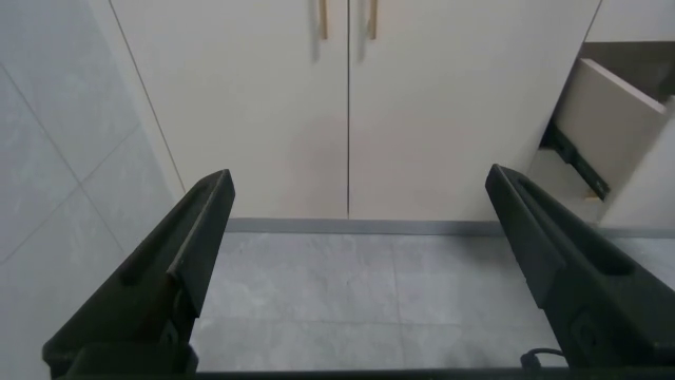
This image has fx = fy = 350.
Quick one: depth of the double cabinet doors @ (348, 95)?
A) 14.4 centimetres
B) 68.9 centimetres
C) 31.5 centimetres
B
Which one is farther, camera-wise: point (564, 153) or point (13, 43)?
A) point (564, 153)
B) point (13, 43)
A
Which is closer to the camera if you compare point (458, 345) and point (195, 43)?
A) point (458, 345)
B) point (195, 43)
B
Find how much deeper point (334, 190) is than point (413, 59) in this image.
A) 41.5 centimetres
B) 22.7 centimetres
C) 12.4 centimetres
B
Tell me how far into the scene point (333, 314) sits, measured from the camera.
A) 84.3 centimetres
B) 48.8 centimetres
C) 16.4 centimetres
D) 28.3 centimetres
A
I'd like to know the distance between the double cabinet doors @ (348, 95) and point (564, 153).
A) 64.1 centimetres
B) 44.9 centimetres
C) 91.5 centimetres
B
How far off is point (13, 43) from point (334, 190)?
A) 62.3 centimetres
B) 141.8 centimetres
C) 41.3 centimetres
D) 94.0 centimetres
A
